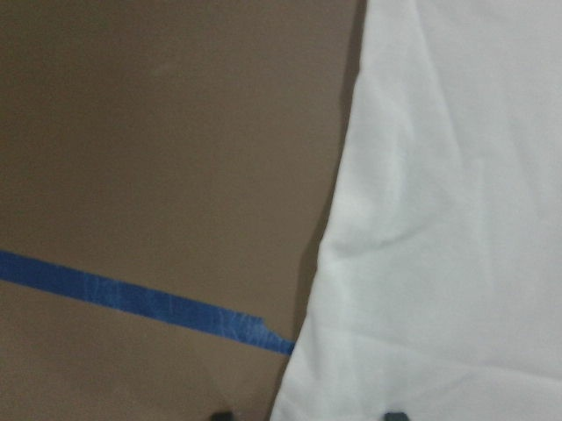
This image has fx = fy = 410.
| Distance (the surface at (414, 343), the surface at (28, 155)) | 14.6 centimetres. |
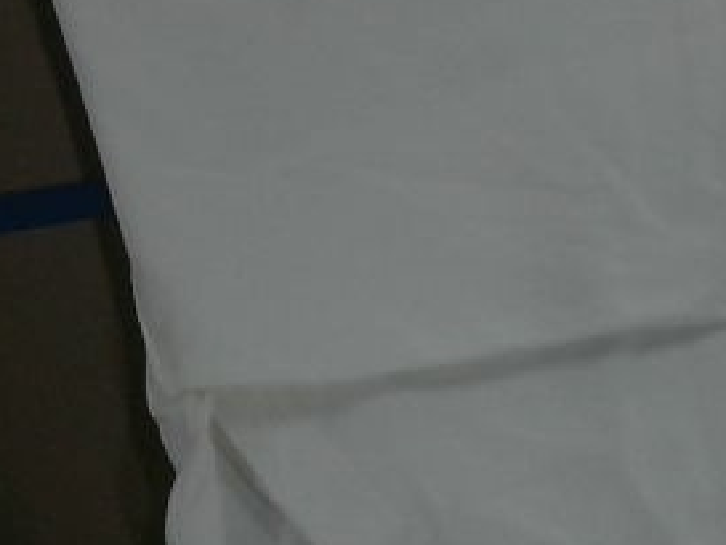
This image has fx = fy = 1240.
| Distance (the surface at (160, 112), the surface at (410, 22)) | 6.7 centimetres. |
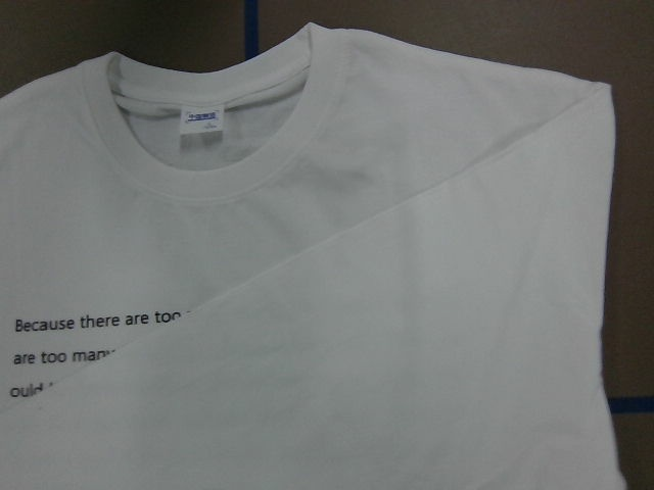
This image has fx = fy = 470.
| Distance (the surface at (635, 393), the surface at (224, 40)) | 36.4 centimetres. |
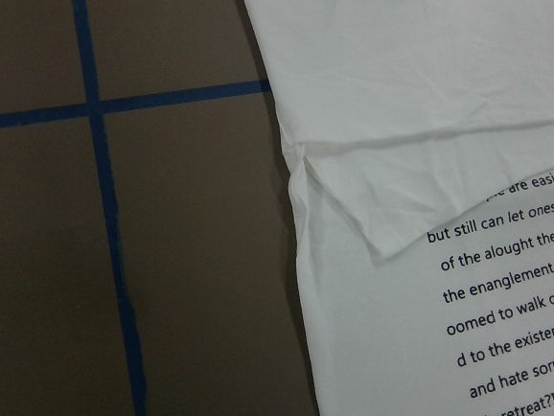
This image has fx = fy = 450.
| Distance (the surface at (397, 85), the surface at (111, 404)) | 30.9 centimetres. |
